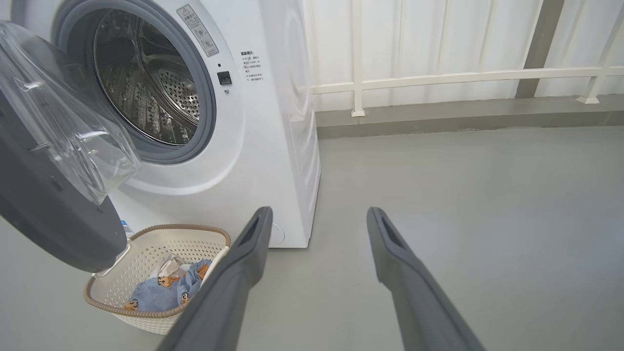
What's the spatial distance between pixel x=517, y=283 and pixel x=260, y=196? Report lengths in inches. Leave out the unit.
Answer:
22.8
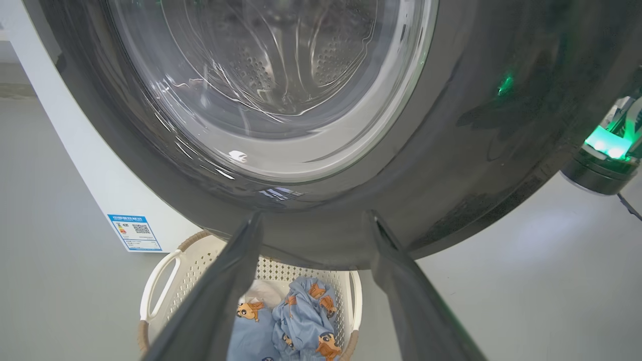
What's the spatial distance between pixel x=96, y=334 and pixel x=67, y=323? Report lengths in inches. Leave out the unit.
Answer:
2.3
